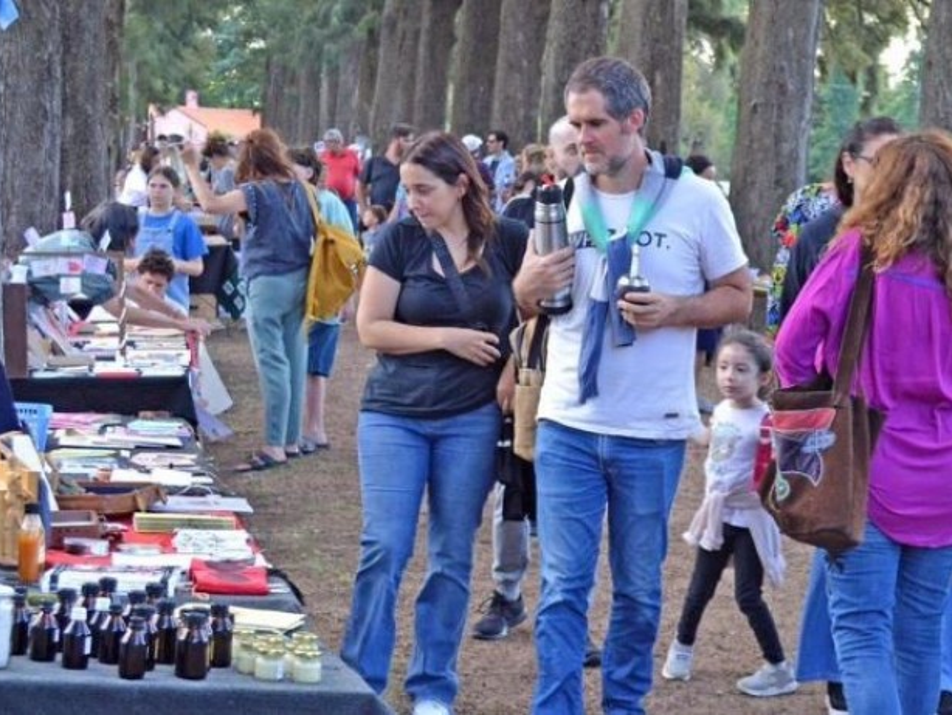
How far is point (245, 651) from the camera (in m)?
5.129
